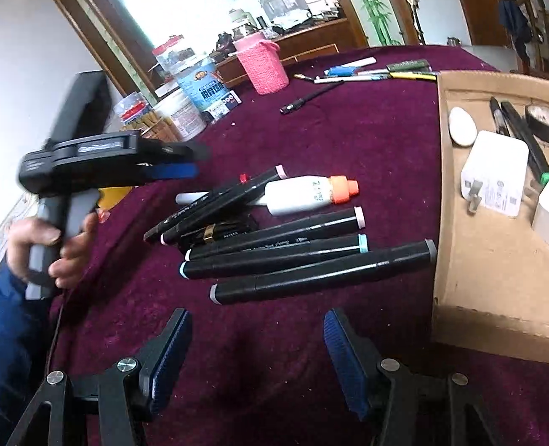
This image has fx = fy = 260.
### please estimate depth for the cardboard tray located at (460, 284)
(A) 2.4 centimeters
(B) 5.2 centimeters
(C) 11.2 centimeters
C

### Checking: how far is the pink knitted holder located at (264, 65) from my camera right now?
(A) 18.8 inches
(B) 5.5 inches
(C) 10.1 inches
A

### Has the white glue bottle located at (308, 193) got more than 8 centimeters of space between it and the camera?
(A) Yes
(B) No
A

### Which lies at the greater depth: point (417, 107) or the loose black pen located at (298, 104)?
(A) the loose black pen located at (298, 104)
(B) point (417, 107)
A

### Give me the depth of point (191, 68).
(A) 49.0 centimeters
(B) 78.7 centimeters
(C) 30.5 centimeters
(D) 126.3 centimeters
A

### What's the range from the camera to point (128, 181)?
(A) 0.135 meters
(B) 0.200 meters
B

